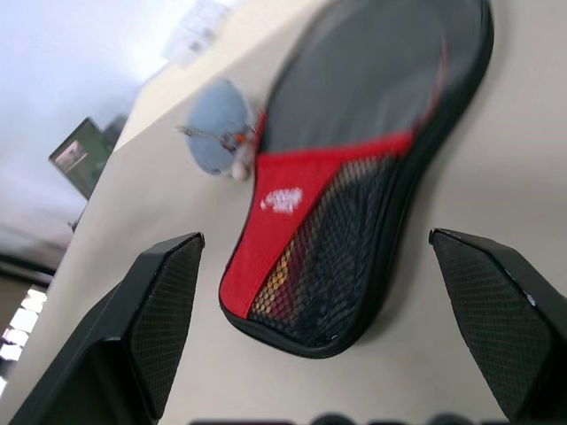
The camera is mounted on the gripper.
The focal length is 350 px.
The point at (245, 235) sits 242 millimeters from the camera.
Seen from the camera, the point at (159, 386) lies at a depth of 70 millimeters.
From the lens, the point at (148, 258) is about 79 millimeters away.
The camera sees the point at (517, 264) at a depth of 74 millimeters.
Between the point at (373, 281) and the point at (455, 277), the object deeper in the scene is the point at (373, 281).
The distance from the camera to the point at (281, 196) is 229 millimeters.
The point at (281, 196) and the point at (245, 235) sit about 38 millimeters from each other.
